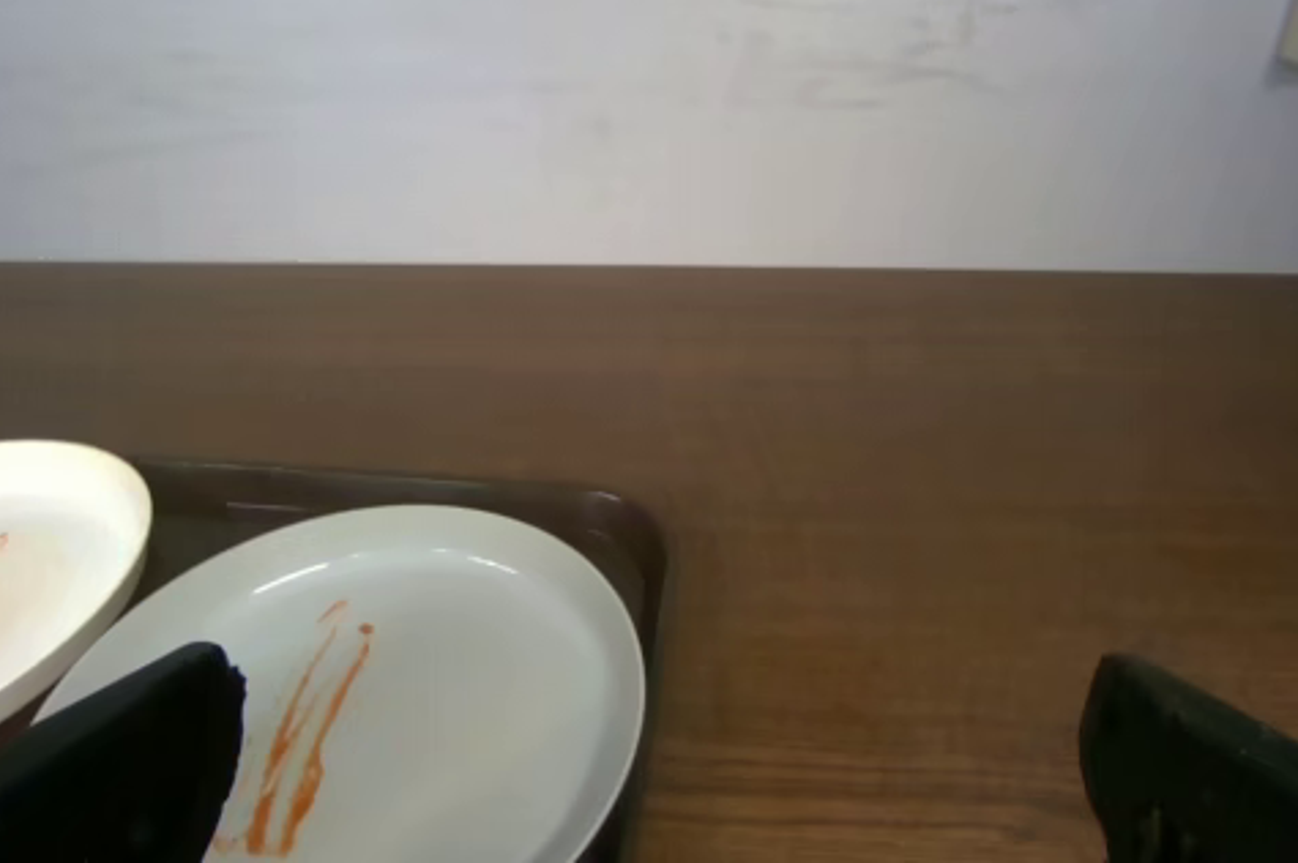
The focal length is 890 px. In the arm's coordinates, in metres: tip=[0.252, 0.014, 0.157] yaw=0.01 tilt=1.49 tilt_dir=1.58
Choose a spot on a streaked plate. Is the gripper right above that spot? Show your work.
Streaked plate: at (424, 632)
Spot straight below the gripper: below the picture
Error right in the picture ~ -0.089 m
Error up in the picture ~ 0.170 m
Picture right, in the arm's axes = (cos(yaw), sin(yaw)) = (cos(0.01), sin(0.01)) = (1.000, 0.010)
Picture up, in the arm's axes = (-sin(yaw), cos(yaw)) = (-0.010, 1.000)
Move = error right * picture right + error up * picture up = -0.089 * (1.000, 0.010) + 0.170 * (-0.010, 1.000) = (-0.091, 0.169) m
Goal = tip + move = (0.252, 0.014) + (-0.091, 0.169) = (0.161, 0.183) m
Distance to move = sqrt((-0.091)**2 + 0.169**2) = 0.192 m
Lined up (within 0.02 m)? 0.192 >= 0.02, so no
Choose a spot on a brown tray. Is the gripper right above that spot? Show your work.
Brown tray: at (222, 503)
Spot straight below the gripper: below the picture
Error right in the picture ~ -0.199 m
Error up in the picture ~ 0.251 m
Picture right, in the arm's axes = (cos(yaw), sin(yaw)) = (cos(0.01), sin(0.01)) = (1.000, 0.010)
Picture up, in the arm's axes = (-sin(yaw), cos(yaw)) = (-0.010, 1.000)
Move = error right * picture right + error up * picture up = -0.199 * (1.000, 0.010) + 0.251 * (-0.010, 1.000) = (-0.202, 0.249) m
Goal = tip + move = (0.252, 0.014) + (-0.202, 0.249) = (0.050, 0.263) m
Distance to move = sqrt((-0.202)**2 + 0.249**2) = 0.321 m
Lined up (within 0.02 m)? 0.321 >= 0.02, so no
